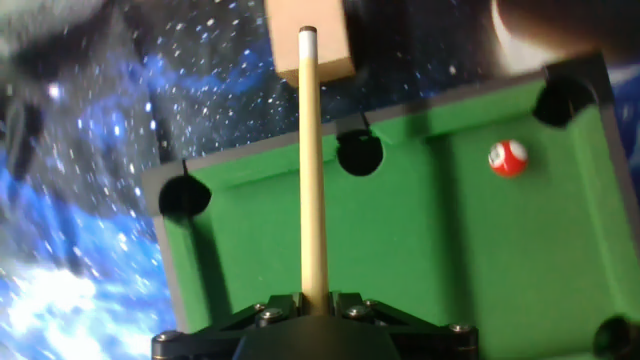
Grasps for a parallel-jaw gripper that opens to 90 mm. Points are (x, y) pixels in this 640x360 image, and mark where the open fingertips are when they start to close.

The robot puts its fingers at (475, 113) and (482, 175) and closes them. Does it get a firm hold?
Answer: No

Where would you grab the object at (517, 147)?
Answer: [[499, 129], [510, 190]]

